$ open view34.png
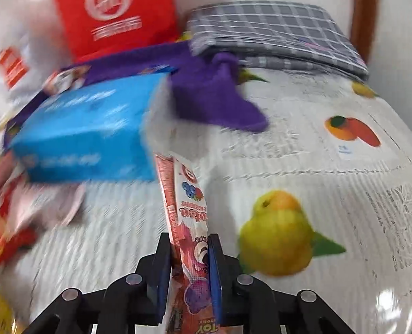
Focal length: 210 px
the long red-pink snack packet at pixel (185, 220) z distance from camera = 10.7 centimeters
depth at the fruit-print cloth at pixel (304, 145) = 18.4 centimeters
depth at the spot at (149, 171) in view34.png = 15.5 centimeters
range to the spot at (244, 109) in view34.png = 19.9 centimeters
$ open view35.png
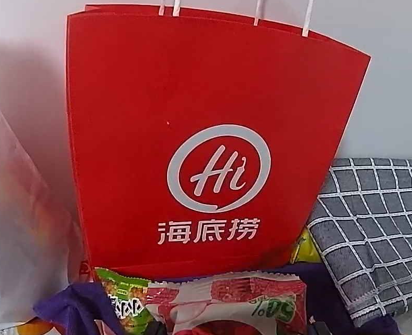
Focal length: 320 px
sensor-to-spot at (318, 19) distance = 31.5 centimeters
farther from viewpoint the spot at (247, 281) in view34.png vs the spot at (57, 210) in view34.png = The spot at (57, 210) in view34.png
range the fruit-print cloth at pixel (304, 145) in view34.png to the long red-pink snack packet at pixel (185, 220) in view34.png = 13.9 centimeters
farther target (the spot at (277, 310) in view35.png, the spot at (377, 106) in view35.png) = The spot at (377, 106) in view35.png
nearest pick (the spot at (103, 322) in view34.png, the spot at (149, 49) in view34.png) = The spot at (103, 322) in view34.png
